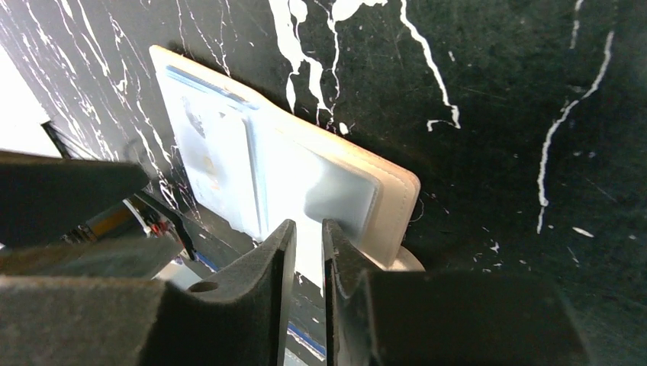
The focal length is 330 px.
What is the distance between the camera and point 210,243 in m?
0.325

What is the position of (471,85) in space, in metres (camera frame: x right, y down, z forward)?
(0.039, -0.027, 0.087)

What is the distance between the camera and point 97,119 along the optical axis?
0.343 meters

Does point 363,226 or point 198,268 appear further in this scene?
point 198,268

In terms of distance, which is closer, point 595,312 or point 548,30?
point 548,30

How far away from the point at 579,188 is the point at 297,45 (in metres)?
0.096

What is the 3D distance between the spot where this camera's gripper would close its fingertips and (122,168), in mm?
108

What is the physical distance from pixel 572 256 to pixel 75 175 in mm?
211

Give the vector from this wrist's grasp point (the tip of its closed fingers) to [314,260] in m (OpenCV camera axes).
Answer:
(0.003, 0.023, 0.031)

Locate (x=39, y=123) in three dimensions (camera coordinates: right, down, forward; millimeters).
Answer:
(-488, -107, 560)

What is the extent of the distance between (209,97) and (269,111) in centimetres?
4.0

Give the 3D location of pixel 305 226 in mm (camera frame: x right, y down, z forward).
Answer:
(-9, 19, 163)

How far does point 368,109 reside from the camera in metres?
0.112

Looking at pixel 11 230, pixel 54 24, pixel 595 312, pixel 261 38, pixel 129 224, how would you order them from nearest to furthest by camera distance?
pixel 595 312, pixel 261 38, pixel 11 230, pixel 54 24, pixel 129 224

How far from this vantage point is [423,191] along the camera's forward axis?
4.55 inches

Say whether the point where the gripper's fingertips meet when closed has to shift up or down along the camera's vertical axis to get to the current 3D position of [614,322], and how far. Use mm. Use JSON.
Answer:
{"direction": "down", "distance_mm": 22}

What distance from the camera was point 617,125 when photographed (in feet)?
0.234

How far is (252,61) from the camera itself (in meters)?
0.137

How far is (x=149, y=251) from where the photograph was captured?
0.479 ft

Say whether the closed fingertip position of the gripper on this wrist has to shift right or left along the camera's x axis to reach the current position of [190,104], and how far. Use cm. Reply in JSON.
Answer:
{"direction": "left", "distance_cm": 6.3}

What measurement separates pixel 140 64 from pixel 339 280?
203 millimetres

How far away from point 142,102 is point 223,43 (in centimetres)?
12.9

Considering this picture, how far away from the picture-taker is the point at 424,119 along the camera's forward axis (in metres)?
0.101

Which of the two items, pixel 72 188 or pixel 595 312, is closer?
pixel 595 312

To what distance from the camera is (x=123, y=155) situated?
354 mm

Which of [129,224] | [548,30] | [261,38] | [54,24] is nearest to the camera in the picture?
[548,30]

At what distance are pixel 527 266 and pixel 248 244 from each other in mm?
193
